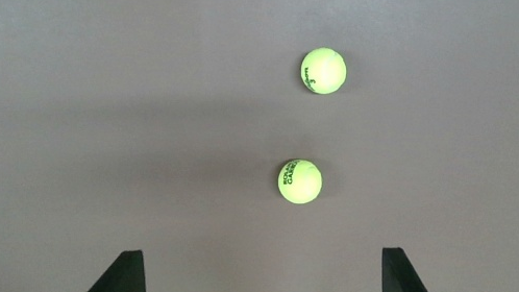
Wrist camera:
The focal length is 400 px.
Operator: How much is the width of the ball @ 323,66?
Robot: approximately 6.5 centimetres
Operator: What depth does the camera see the ball @ 323,66 at?
Robot: approximately 57.6 centimetres
